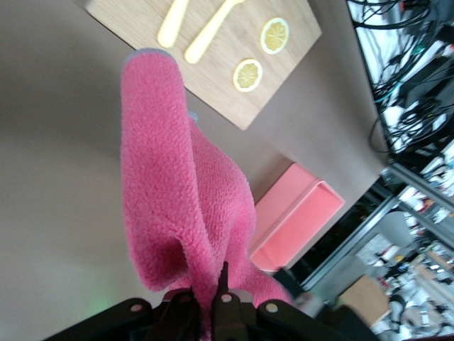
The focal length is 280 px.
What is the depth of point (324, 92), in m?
0.656
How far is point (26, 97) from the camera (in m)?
0.342
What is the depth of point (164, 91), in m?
0.127
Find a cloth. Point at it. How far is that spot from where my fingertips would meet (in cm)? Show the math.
Where the fingertips would meet: at (211, 277), depth ≈ 16.4 cm
Cloth: at (178, 178), depth ≈ 11.9 cm
Forward = object depth - fingertip depth = 11.9 - 16.4 = -4.5 cm
Right of the fingertips ≈ -1.2 cm
Down from the fingertips ≈ -6.0 cm
Straight-line distance = √(forward² + right² + down²) = √((-4.5)² + (-1.2)² + (-6.0)²) = 7.6 cm
